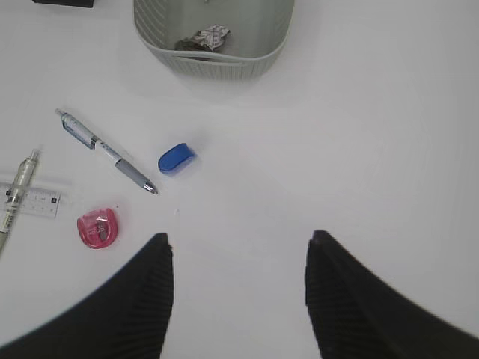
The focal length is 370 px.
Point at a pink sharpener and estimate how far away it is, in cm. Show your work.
Location: (97, 226)
Opposite edges: (93, 211), (103, 247)
Apparent size = sqrt((103 - 93)^2 + (247 - 211)^2) = 37 px
Actual size ≈ 4.1 cm
Depth = focal length * actual size / apparent size = 370 * 4.1 / 37 = 41.0 cm
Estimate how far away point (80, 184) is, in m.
0.41
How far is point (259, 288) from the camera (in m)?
0.40
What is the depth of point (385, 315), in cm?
7.2
